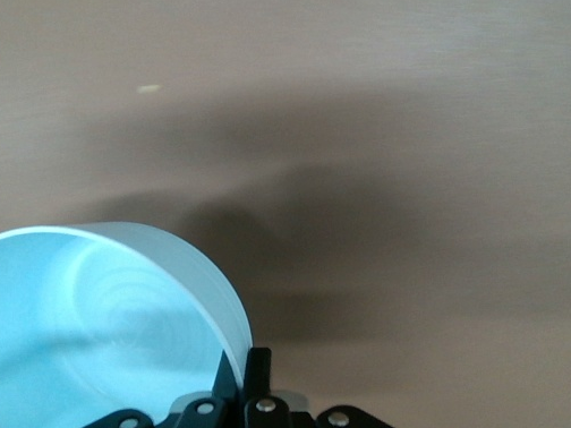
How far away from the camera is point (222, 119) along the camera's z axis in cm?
19.8

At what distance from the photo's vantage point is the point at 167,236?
16.4 cm

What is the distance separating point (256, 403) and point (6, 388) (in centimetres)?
11.7

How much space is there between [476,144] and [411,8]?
6.1 cm

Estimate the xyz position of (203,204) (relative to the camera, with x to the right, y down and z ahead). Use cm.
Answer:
(-4.0, -0.5, 21.0)

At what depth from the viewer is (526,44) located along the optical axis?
6.68 inches

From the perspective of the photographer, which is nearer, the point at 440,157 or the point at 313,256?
the point at 440,157

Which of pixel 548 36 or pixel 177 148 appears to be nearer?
pixel 548 36

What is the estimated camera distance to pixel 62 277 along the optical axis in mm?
188

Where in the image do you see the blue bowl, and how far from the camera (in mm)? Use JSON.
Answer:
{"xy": [59, 336], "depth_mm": 192}

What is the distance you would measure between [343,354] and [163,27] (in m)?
0.174

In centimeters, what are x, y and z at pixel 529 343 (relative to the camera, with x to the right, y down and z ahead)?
(11.0, 5.8, 19.8)

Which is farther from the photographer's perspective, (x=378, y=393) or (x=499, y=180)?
(x=378, y=393)

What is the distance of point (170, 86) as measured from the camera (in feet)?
0.651

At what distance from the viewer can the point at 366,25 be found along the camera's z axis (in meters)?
0.178

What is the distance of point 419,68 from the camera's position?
17.8 cm

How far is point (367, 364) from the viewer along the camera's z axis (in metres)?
0.214

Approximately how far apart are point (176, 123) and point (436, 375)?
171 millimetres
